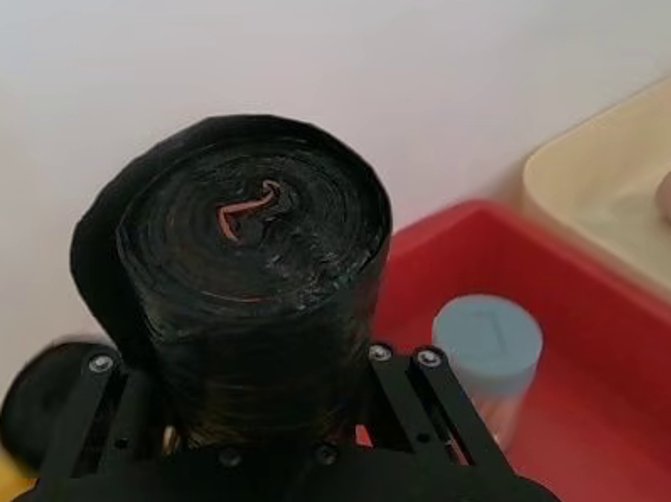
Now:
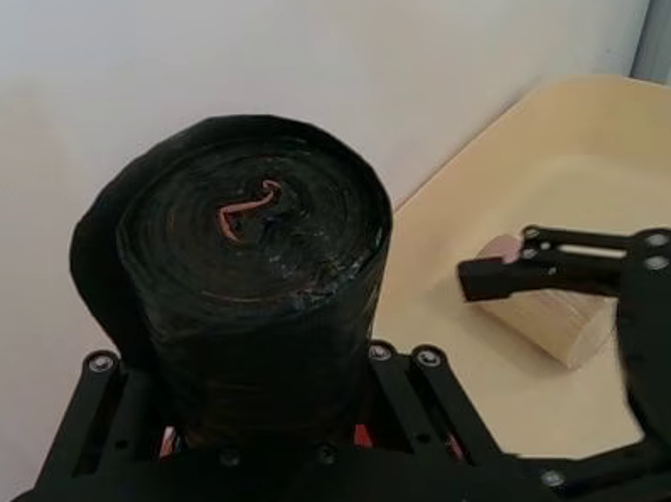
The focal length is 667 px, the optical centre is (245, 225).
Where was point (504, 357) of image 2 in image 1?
out of view
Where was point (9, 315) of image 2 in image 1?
[299, 87]
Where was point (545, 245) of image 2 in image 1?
moved
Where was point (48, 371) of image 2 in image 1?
hidden
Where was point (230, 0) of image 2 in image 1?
out of view
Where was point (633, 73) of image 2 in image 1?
out of view
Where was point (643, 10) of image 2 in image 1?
out of view
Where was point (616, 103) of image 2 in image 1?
out of view
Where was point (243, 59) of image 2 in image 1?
out of view
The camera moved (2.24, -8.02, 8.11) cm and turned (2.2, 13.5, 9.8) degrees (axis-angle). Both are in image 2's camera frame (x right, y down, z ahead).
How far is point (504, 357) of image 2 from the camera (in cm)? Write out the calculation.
In image 1: out of view, so can't triangulate
Estimated depth ≈ 41.0 cm
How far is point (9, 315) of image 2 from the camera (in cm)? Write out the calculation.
In image 1: (299, 87)
Lens distortion: small
Corrected for the turn = (299, 87) rotated by (-2.2, -13.5, -9.8) degrees = (119, 118)
Shift in y = 118 - 315 = -197 px
Pixels from centre = 118 - 225 = -107 px
Depth = (focal length * move down - pixels from centre * move ahead) / shift = (667 * (-8.02) - (-107) * 8.11) / (-197) = (-5349.34 - (-867.77)) / (-197) = -4481.57 / (-197) = 22.7 cm
